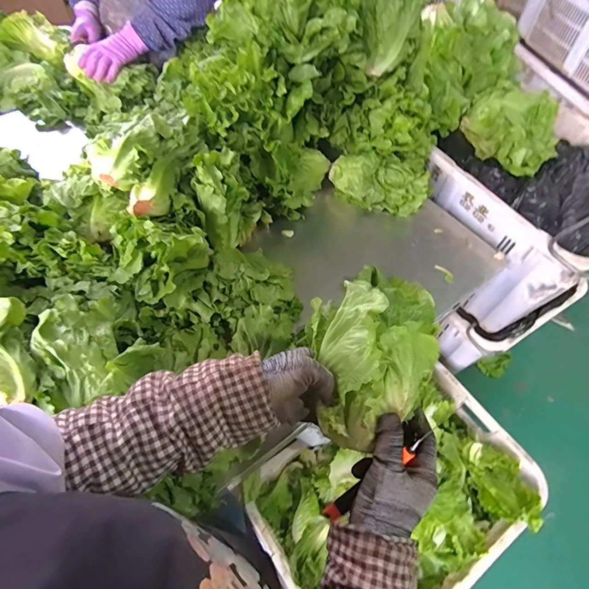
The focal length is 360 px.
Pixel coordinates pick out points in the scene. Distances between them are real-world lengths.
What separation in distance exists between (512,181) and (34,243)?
0.967 meters

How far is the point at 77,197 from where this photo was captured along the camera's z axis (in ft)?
2.144

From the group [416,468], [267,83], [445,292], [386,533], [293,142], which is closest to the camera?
[386,533]

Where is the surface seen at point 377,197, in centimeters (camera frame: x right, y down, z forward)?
(18.2, -21.5, 79.7)

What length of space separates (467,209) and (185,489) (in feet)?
2.633

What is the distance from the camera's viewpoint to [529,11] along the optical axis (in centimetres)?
121.9

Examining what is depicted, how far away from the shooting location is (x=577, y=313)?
167.2 cm

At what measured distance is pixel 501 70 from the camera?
2.948 feet

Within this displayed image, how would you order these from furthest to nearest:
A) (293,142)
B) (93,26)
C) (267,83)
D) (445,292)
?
(93,26), (293,142), (445,292), (267,83)

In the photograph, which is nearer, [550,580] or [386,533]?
[386,533]

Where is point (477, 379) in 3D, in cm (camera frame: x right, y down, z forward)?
(76.5, 35.8, 151.5)

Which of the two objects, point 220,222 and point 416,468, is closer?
point 416,468

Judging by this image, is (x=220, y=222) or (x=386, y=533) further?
(x=220, y=222)

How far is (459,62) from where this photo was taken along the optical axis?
0.839 meters

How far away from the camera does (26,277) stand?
23.00 inches

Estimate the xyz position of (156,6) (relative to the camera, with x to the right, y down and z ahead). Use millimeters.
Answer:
(-363, -755, 947)

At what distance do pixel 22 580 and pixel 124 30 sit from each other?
122.8cm

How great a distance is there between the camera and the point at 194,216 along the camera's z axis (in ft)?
2.108

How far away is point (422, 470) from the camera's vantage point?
341mm

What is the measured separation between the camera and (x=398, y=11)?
724mm

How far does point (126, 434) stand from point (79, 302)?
0.953 feet

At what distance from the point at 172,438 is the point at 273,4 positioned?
669 millimetres

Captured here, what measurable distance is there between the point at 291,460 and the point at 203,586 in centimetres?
84.1
